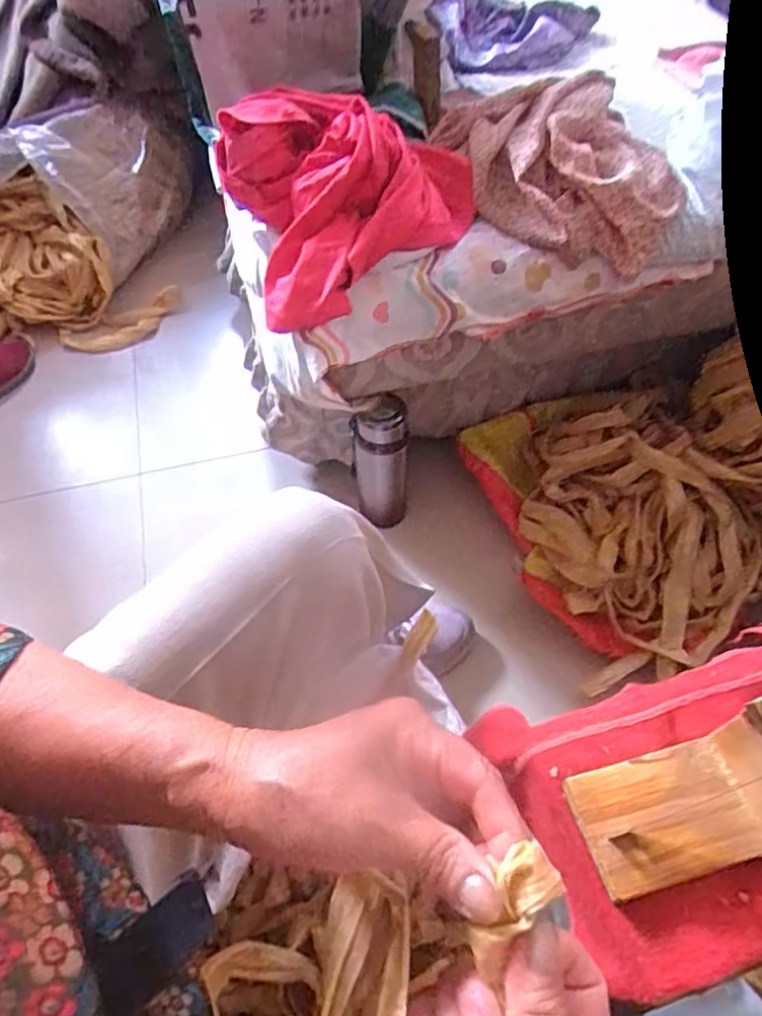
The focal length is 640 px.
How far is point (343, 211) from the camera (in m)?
0.587
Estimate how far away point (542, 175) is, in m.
0.645
